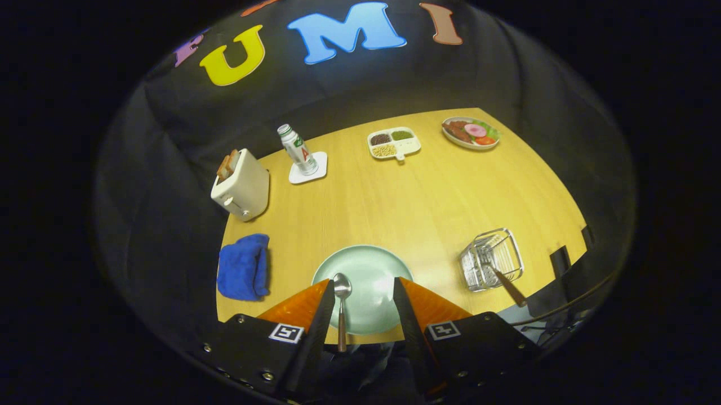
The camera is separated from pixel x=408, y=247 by 340 mm.
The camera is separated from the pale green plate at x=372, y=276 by 312 mm.
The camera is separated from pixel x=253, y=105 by 456 mm.
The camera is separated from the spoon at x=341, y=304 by 283 mm.
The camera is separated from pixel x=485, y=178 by 398 mm.
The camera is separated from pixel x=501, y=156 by 430 mm.
